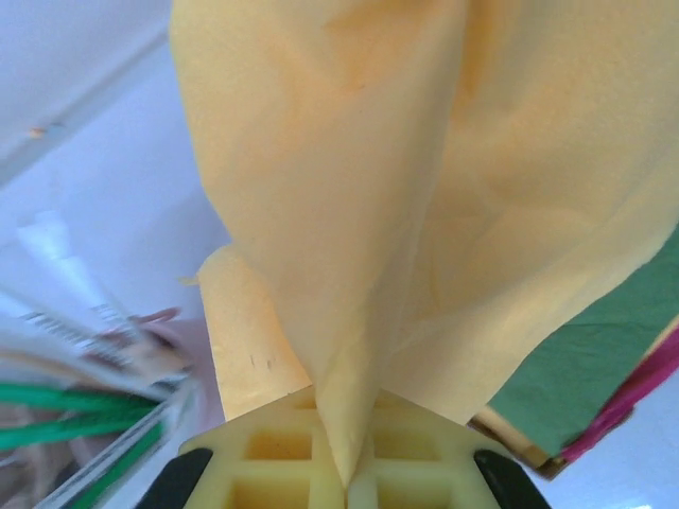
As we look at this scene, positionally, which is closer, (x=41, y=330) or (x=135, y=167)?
(x=41, y=330)

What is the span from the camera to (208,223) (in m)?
0.364

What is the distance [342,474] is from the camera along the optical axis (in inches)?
2.37

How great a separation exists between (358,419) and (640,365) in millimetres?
226

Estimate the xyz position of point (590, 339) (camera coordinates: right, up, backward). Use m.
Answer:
(0.139, -0.047, -0.227)

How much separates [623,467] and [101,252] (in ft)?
1.474

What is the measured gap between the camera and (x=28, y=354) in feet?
0.712

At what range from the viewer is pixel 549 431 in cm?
22.7

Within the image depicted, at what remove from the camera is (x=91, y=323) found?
0.764 feet

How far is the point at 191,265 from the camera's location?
366mm

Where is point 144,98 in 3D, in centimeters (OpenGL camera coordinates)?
(-18.6, 15.1, -39.9)

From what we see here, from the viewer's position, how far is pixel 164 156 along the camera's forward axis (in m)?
0.385

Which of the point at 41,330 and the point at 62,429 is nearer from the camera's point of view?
the point at 41,330

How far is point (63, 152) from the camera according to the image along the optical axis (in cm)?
42.4

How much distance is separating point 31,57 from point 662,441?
0.571 metres

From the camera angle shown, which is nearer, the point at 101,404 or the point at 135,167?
the point at 101,404

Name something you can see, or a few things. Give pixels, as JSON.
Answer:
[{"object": "yellow napkin", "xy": [424, 191]}]

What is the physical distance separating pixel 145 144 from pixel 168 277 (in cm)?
13.0
